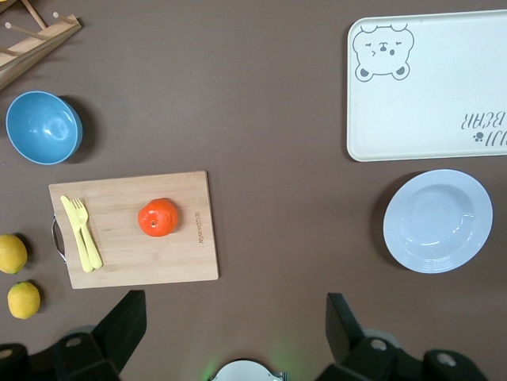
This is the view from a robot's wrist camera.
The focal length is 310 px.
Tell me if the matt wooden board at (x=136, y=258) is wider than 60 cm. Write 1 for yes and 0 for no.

0

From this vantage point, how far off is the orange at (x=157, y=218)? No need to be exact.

58 cm

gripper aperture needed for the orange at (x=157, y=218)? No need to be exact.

7 cm

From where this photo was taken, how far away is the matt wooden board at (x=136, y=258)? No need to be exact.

66 cm

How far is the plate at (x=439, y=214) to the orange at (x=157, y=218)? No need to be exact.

58 cm

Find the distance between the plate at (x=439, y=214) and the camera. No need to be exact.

64 cm

